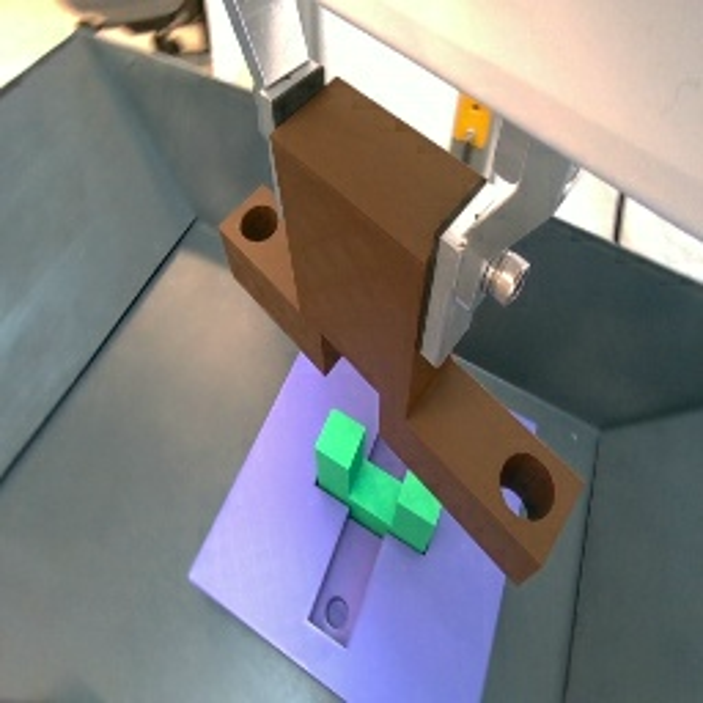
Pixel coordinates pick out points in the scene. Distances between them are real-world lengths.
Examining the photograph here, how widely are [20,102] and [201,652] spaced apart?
46.7 centimetres

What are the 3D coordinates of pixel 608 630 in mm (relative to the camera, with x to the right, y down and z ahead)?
(217, 172, 348)

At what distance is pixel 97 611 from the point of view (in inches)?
14.99

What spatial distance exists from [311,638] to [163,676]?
0.460 ft

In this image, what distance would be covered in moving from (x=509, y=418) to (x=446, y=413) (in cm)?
2.5

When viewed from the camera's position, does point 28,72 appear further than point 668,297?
Yes

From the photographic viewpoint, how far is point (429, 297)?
12.2 centimetres

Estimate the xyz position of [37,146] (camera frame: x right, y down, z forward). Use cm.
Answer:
(-33.8, -16.9, 46.8)

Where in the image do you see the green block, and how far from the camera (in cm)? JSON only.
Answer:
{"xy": [374, 484], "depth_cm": 36.5}

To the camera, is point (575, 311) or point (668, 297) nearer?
point (668, 297)

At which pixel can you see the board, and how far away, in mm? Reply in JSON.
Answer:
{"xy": [275, 539], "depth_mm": 357}

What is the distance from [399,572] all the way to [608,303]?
0.856ft

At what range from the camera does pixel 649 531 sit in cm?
36.2

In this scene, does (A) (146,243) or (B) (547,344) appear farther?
(A) (146,243)

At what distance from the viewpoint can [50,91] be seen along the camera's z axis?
0.478 meters

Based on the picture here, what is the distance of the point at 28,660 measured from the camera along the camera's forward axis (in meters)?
0.364

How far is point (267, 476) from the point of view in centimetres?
38.0

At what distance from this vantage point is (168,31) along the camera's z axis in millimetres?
757

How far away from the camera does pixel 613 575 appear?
36.6cm
